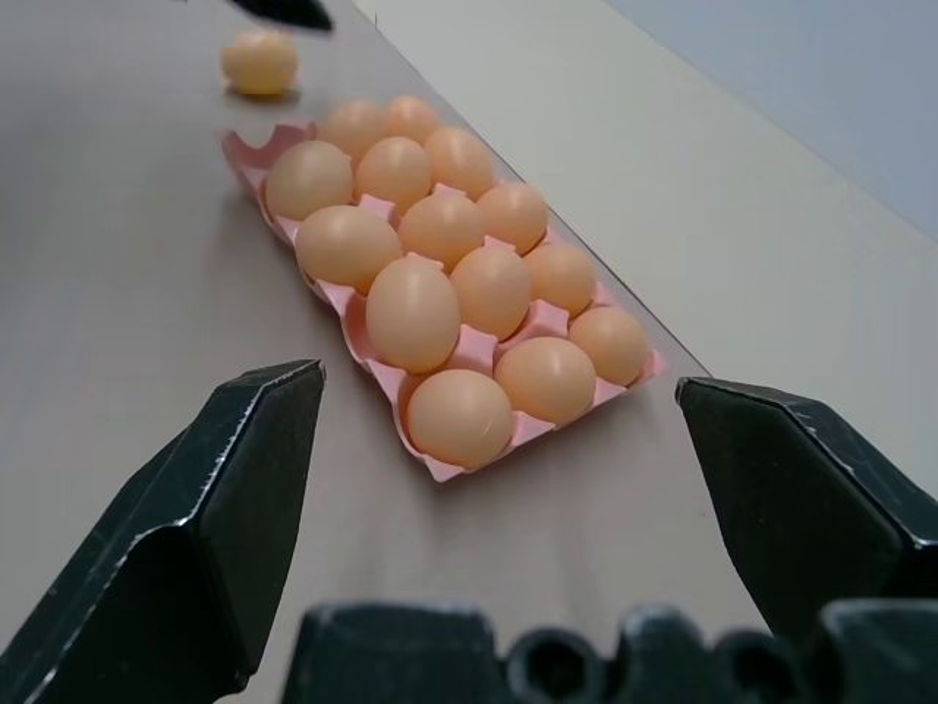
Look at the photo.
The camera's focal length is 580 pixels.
What's the grasp width for the egg at (460,418)? Tell me briefly.
=> About 4.2 cm.
Give me the range from the camera to the egg at (460,418). Tell me briefly.
=> Estimated at 21.5 cm.
